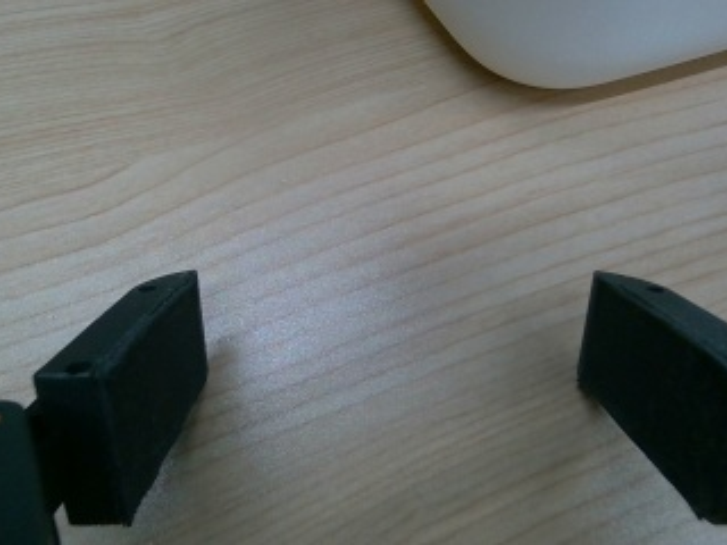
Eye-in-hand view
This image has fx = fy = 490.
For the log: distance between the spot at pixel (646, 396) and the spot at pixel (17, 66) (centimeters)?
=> Roughly 18.4 cm.
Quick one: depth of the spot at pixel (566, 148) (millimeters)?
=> Roughly 137 mm.
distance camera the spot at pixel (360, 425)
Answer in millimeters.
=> Roughly 100 mm.
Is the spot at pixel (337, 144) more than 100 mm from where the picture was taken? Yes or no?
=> Yes.
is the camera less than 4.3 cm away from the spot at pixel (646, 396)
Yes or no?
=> No.
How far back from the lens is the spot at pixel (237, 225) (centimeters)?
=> Roughly 12.1 cm.
